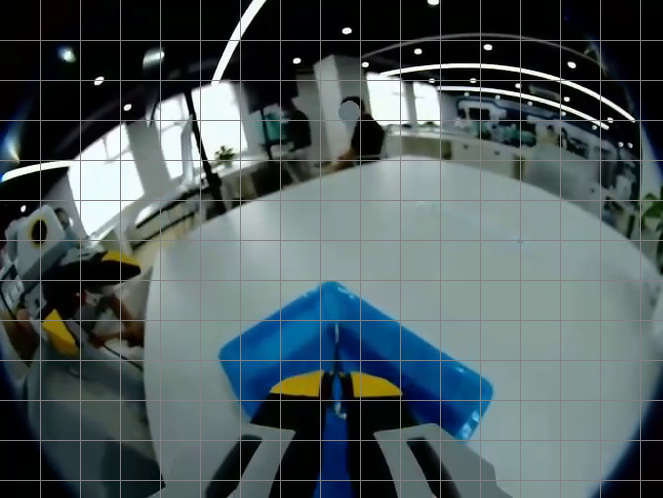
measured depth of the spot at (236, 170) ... 1.8 m.
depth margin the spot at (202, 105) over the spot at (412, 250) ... 2.2 m.
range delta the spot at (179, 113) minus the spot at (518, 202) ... 2.0 m.
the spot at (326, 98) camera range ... 2.9 m.
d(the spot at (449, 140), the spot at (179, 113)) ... 4.2 m.
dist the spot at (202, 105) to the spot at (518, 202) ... 4.4 m.
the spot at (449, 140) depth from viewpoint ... 2.0 m.
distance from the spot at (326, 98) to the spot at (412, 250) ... 3.8 m.
